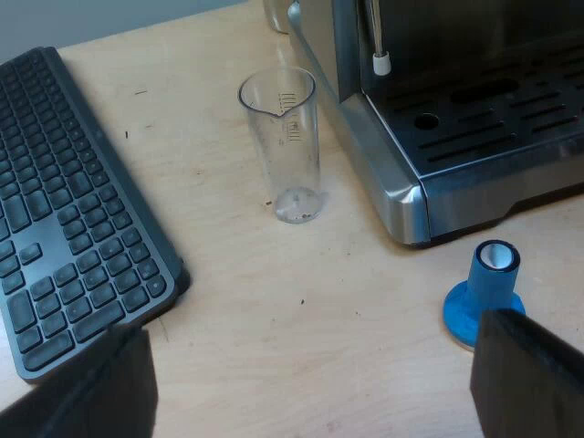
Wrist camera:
Question: Work out how far the pale wooden table at pixel (275, 310) is from the camera's viewpoint. Tell me briefly.
Answer: Approximately 0.392m.

Question: Which has the larger distance to the camera, the espresso machine at pixel (405, 196) or the blue tamper at pixel (484, 290)? Answer in a sentence.
Answer: The espresso machine lies farther out.

Question: Judging from the image, how far is the blue tamper at pixel (484, 290) from the espresso machine at pixel (405, 196)? Tell me briefly.
Answer: approx 0.087m

Question: How much distance separates the camera from point (330, 172)? Answer in a sentence.
Answer: It's about 0.478m away.

Question: Let me know the depth of the dark keyboard at pixel (73, 210). Tell me briefly.
Answer: Somewhere near 0.461m.

Question: What's the range from the camera to point (161, 151)? Answer in a sentence.
Answer: I'd estimate 0.525m.

